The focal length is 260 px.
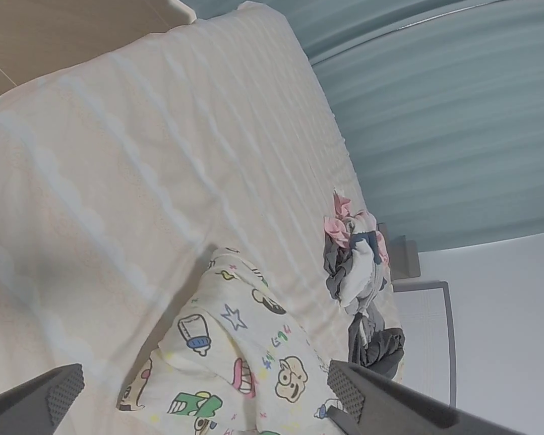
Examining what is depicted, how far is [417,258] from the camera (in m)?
2.091

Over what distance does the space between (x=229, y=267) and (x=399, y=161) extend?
163.5 centimetres

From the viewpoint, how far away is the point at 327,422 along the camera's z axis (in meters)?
0.230

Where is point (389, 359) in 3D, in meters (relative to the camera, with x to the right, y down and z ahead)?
(0.419, 0.460, 0.807)

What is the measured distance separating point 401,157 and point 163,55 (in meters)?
1.589

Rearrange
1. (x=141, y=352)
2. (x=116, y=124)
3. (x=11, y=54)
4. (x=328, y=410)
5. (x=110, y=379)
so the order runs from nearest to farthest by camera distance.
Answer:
(x=110, y=379) → (x=141, y=352) → (x=116, y=124) → (x=328, y=410) → (x=11, y=54)

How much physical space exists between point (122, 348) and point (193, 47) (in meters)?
0.426

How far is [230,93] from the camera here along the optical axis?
1.377ft

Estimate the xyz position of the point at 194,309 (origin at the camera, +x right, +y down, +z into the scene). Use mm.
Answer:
(-63, 78, 206)

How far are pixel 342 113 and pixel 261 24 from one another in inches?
33.97

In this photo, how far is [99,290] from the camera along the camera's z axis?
164 millimetres

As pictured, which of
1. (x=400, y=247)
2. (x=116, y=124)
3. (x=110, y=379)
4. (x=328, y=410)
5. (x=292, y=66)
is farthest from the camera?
(x=400, y=247)

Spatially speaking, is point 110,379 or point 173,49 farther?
point 173,49

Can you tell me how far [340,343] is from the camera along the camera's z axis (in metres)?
0.673

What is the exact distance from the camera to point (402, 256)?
2120mm

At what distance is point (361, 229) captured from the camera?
785 millimetres

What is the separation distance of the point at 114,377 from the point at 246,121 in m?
0.417

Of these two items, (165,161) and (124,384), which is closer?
(124,384)

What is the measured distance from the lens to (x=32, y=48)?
0.449 metres

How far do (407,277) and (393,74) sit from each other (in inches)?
58.29

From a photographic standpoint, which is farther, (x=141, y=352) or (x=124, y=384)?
(x=141, y=352)

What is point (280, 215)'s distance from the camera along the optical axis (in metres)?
0.471

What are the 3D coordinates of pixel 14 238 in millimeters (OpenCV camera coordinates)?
(-162, 11, 115)
